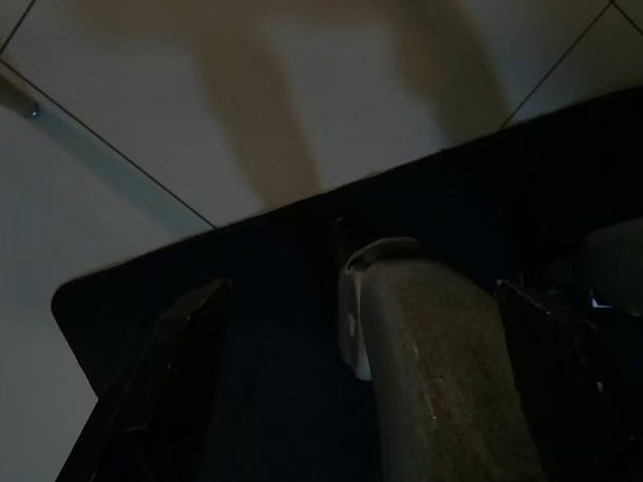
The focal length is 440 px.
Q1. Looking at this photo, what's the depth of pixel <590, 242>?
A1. 455 millimetres

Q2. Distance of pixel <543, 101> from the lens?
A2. 591 millimetres

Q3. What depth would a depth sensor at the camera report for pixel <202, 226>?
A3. 597 millimetres

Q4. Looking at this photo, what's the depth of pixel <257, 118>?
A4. 571 millimetres

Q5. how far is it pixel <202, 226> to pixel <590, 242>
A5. 470 millimetres

